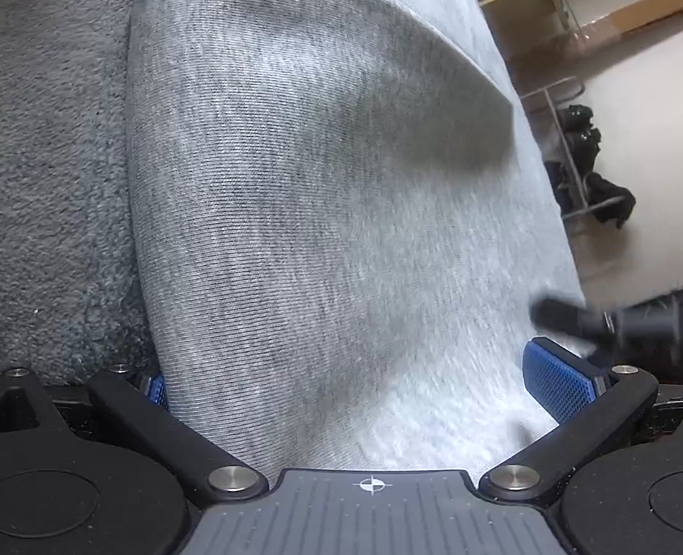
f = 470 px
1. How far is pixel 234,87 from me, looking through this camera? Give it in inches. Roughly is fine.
5
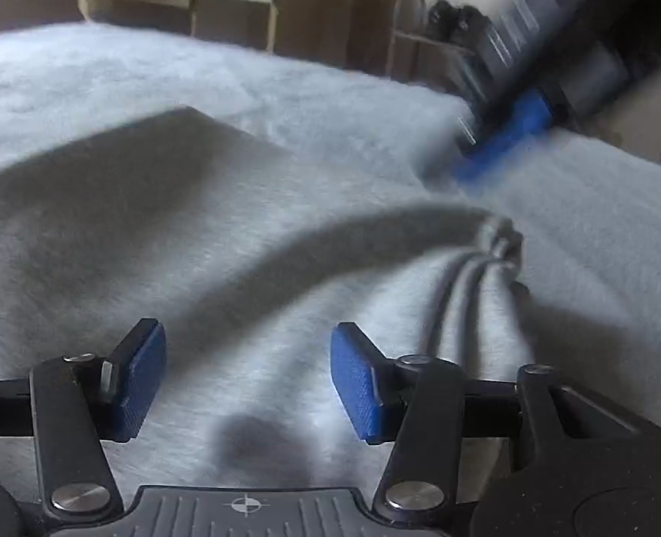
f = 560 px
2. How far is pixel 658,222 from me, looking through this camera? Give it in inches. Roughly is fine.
19
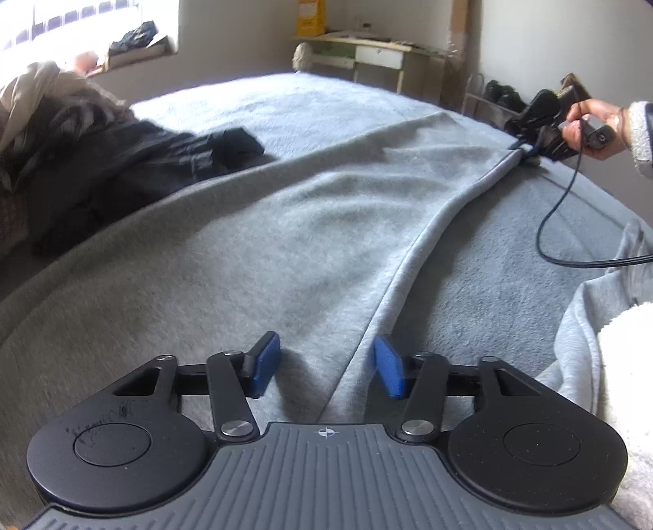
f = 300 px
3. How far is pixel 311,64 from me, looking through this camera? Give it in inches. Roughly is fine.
42
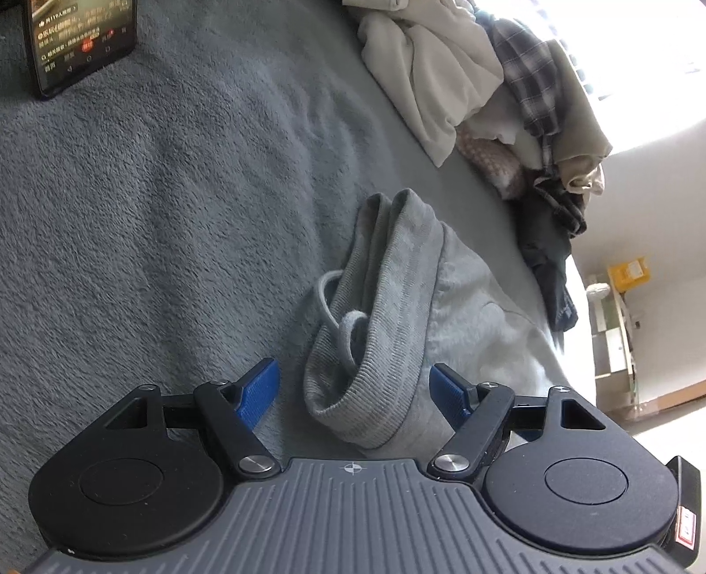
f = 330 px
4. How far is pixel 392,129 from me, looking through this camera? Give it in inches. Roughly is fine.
12
